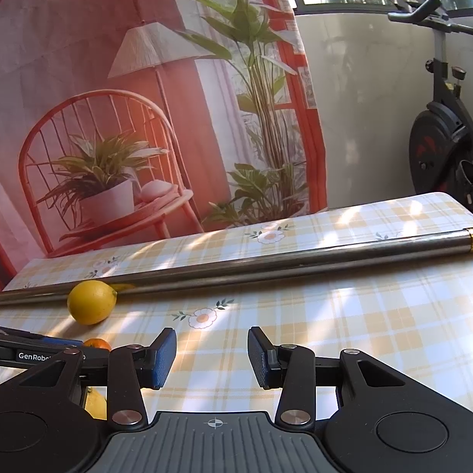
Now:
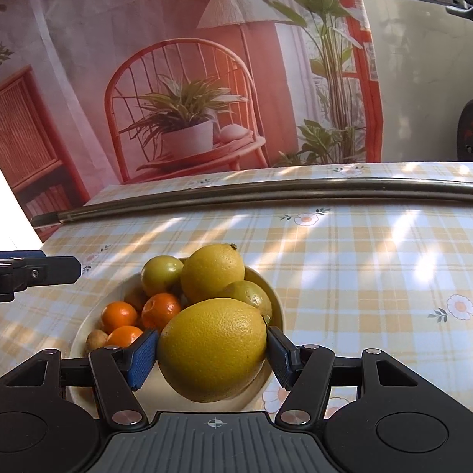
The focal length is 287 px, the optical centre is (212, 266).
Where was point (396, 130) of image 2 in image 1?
[343, 156]
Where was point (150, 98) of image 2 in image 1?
[63, 162]
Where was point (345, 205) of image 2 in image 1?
[254, 292]
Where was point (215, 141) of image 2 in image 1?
[136, 202]
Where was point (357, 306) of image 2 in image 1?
hidden
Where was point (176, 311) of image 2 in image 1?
hidden
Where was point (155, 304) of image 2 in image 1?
hidden
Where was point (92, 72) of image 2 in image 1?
[4, 139]
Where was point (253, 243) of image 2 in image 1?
hidden
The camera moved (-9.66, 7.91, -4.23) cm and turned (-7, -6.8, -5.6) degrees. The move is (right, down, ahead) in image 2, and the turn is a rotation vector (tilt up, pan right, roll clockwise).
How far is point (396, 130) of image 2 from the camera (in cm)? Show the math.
Match in image 1: (343, 156)
Lens distortion: too large to triangulate
Estimated depth ≈ 106.9 cm
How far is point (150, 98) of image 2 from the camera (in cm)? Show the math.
Match in image 1: (63, 162)
Lens distortion: too large to triangulate
Estimated depth ≈ 62.4 cm
